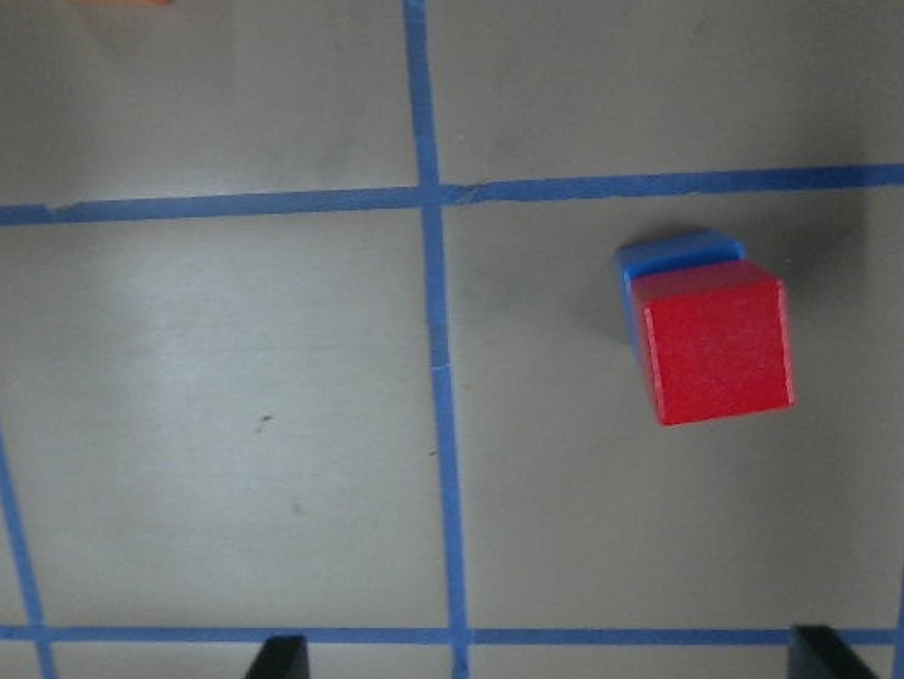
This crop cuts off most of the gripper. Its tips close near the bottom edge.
the move, not forward, that aims the claw at the red block at (x=713, y=319)? Measure in millimeters.
Right 70 mm, then up 59 mm
Tell me the distance from the viewpoint to the red block at (x=713, y=319). Measure in millimeters.
284 mm
Estimate how much forward motion is left before the fingertips draw level with the blue block at (x=697, y=248). Measure in millimeters.
177 mm
